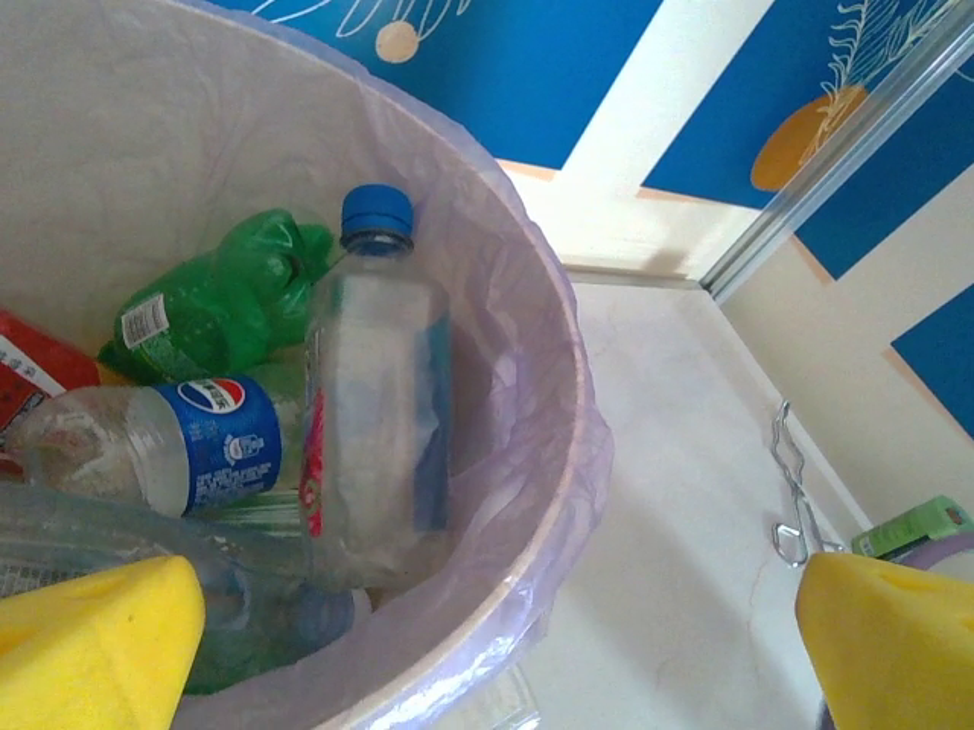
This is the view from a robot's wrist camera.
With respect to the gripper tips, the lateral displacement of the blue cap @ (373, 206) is 0.051 m left.
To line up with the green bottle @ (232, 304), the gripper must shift left.
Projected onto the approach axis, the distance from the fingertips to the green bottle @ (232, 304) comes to 0.180 m.
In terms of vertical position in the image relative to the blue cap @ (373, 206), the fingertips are further down.
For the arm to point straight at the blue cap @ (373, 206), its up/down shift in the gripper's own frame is 0.023 m up.
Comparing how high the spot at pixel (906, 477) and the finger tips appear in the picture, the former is higher.
